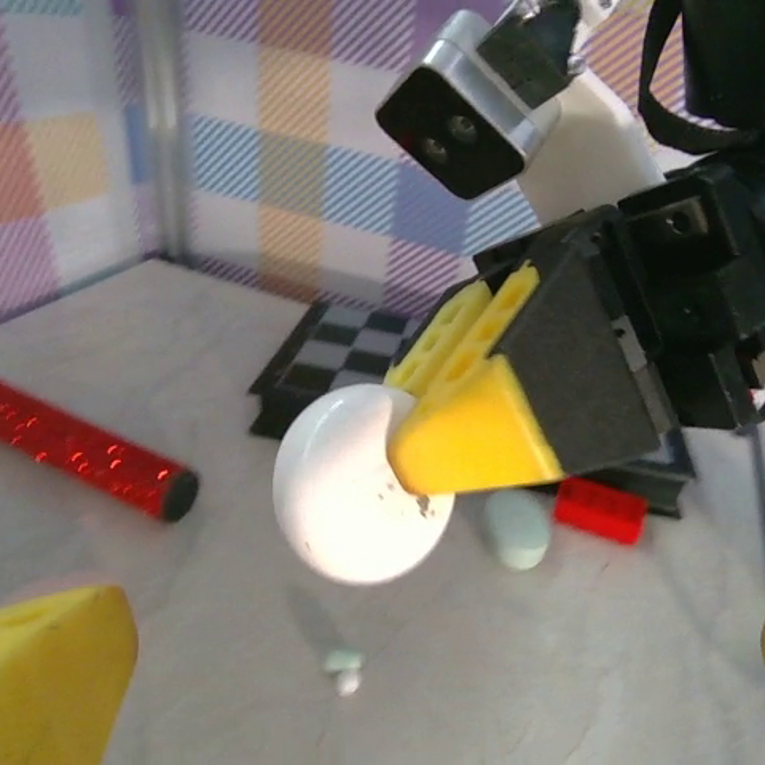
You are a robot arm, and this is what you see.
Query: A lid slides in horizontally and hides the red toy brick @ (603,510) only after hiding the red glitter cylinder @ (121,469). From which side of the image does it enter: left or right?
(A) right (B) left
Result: B
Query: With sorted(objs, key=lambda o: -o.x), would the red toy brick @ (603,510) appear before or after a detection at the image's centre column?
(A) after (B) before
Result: B
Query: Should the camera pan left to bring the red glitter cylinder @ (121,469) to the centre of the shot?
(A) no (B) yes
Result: B
